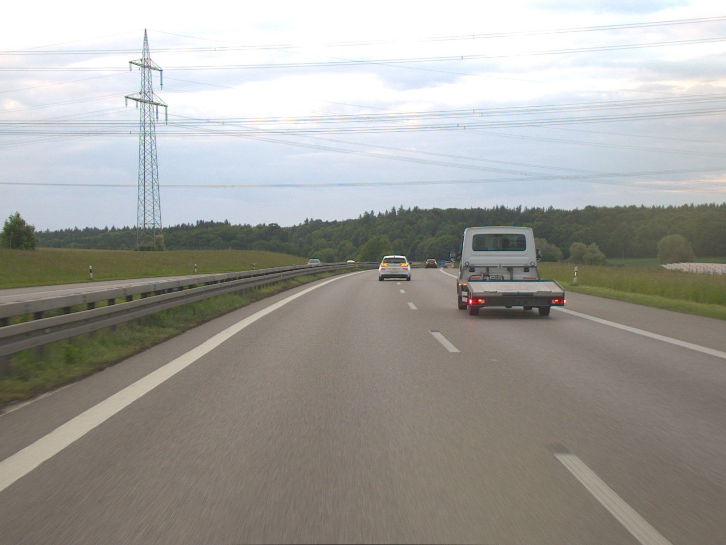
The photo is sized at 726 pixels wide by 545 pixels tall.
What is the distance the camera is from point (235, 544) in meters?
8.15

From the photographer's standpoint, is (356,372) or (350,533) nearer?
(350,533)

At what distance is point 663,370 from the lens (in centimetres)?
2038

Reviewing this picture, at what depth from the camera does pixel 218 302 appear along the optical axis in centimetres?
3802

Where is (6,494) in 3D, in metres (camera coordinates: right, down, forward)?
(-2.24, 1.39, 9.77)

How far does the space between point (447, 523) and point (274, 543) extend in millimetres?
1114

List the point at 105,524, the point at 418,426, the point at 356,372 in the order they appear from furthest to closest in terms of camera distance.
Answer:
the point at 356,372, the point at 418,426, the point at 105,524

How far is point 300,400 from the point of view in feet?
52.5

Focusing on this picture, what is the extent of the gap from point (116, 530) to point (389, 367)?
12.4 metres

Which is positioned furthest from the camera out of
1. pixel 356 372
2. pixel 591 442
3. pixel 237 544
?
pixel 356 372

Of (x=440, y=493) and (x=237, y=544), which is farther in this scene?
(x=440, y=493)

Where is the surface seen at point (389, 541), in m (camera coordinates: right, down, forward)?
(0.14, 1.42, 8.25)

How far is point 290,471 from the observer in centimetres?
1092

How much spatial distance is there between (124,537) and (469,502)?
89.6 inches

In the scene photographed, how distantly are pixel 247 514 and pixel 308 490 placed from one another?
3.11 feet

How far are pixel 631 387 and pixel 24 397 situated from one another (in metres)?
6.82

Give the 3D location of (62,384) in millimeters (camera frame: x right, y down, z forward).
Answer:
(-3391, 1258, 17541)

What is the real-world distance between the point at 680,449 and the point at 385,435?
2.45m

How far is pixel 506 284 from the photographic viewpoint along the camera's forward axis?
35922 millimetres

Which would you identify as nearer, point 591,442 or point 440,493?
point 440,493

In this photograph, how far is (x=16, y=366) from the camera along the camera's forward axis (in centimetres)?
1787

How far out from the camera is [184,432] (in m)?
13.2

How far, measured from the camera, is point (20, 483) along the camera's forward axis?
33.5ft
